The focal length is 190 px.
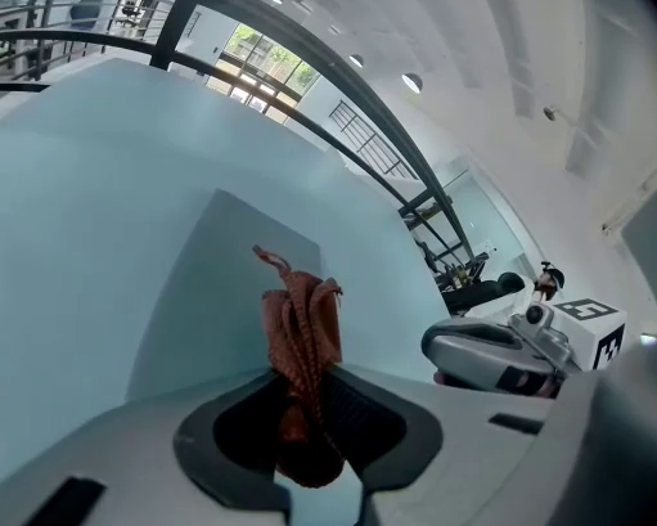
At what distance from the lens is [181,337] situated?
0.329 feet

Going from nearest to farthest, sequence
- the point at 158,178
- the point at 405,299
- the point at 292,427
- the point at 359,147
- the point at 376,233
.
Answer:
the point at 292,427, the point at 158,178, the point at 405,299, the point at 376,233, the point at 359,147

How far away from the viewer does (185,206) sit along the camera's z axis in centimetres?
15.3

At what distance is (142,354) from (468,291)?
142.4 cm

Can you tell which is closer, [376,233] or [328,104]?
[376,233]

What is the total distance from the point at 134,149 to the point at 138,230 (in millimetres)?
121

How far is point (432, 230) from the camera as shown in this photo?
1640mm

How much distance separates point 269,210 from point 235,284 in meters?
0.126

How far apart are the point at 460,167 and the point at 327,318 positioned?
20.664 ft

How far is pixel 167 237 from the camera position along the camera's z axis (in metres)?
0.127

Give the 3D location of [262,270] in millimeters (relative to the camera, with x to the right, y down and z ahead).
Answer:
(-63, 7, 179)

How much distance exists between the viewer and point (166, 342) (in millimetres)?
92

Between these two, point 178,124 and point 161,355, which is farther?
point 178,124

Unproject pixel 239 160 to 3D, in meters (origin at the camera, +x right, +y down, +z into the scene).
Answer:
(-0.129, -0.158, 0.256)

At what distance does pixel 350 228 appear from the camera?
397 millimetres

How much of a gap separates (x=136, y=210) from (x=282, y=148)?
13.84 inches

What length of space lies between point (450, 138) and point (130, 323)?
5.823 m

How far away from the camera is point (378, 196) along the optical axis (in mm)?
813

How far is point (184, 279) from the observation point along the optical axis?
12.1 centimetres

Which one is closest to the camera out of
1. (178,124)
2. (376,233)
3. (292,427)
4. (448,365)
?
(292,427)

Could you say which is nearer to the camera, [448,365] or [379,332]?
[448,365]

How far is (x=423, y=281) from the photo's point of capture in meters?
0.622

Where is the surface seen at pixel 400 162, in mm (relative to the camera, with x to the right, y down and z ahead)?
(1962, -2658, 4860)
